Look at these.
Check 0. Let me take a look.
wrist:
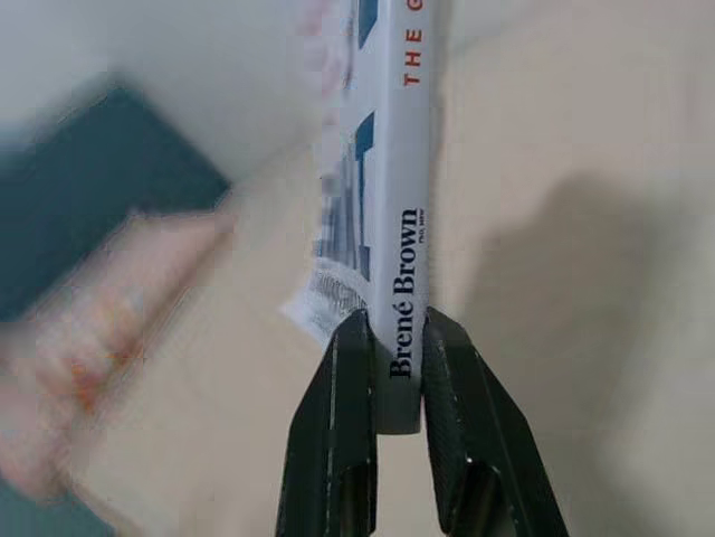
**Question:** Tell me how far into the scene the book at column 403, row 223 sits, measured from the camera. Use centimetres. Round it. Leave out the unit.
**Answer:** 9

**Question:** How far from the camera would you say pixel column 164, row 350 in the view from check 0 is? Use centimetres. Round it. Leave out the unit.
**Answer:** 83

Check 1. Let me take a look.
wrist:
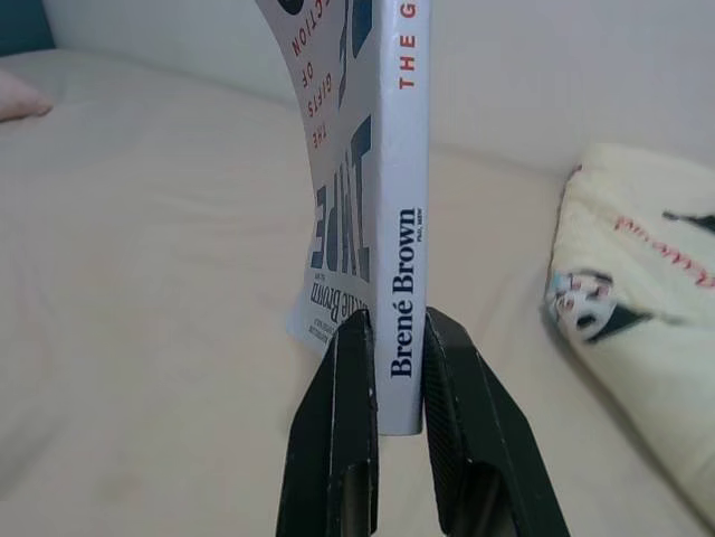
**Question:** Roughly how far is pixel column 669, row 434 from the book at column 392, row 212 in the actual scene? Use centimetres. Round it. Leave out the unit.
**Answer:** 39

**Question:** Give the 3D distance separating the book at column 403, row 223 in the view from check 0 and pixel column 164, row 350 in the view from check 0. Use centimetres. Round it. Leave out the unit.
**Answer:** 84

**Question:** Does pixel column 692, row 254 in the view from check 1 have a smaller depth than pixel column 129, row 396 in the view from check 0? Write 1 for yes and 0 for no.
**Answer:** 1

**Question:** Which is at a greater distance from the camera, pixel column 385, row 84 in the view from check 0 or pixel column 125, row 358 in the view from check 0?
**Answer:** pixel column 125, row 358 in the view from check 0

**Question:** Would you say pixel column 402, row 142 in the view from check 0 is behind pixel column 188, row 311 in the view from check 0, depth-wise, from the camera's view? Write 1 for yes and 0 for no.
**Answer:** 0

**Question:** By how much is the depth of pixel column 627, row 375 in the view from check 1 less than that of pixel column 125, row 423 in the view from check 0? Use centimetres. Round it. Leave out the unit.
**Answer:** 36

